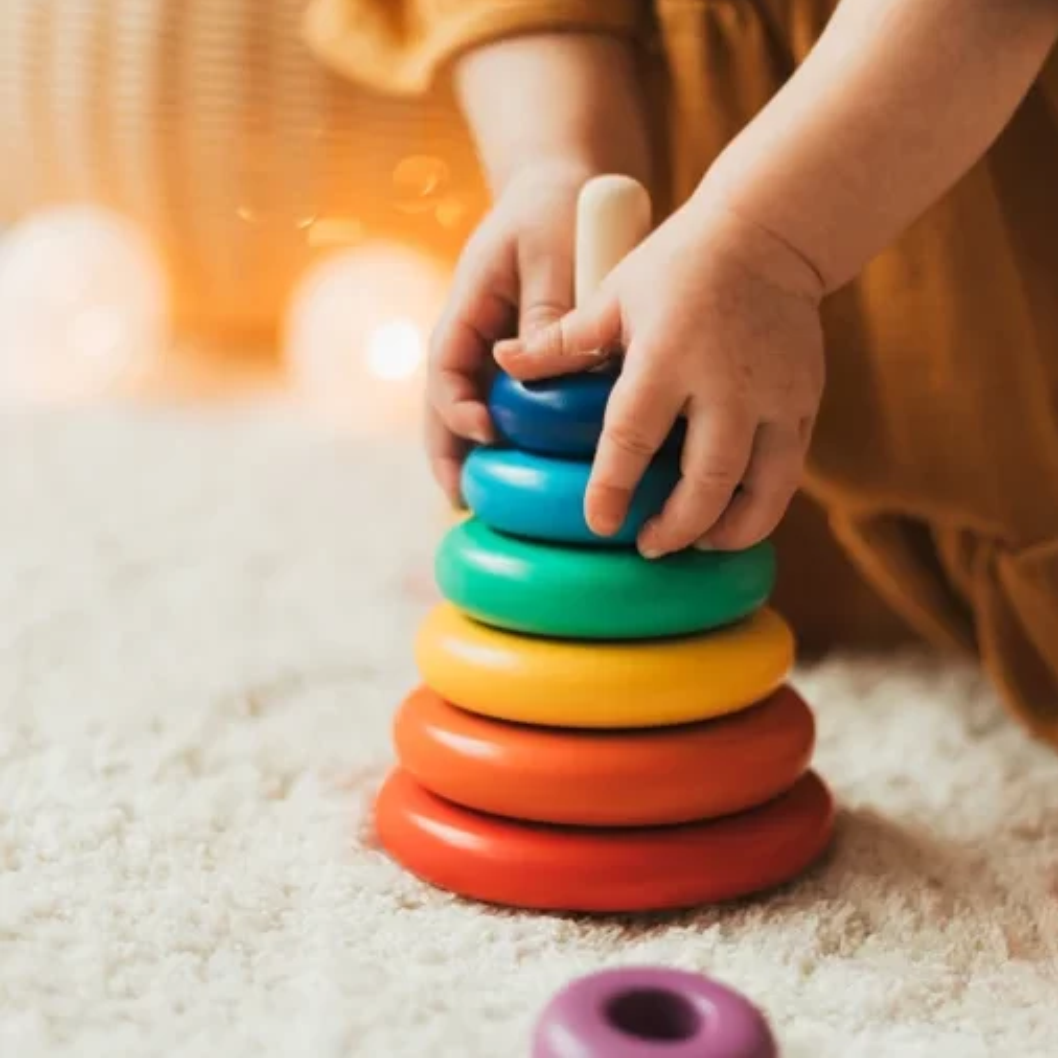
physical length of the wooden stacking toy at (596, 680) (centimetres): 19
the blue ring at (553, 496) length (centimetres): 5
gripper opening for the wooden stacking toy at (596, 680) (centimetres): 10
object length the yellow ring at (603, 672) (centimetres): 10
3D distance between the blue ring at (553, 496) and the green ring at (599, 586) (centimetres): 3
